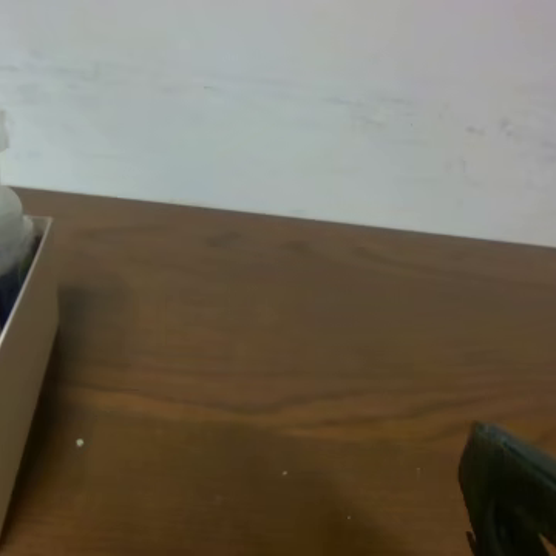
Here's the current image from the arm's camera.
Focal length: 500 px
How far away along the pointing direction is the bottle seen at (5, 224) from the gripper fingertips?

7.7 inches

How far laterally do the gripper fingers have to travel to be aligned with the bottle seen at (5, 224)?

Left 4.6 inches

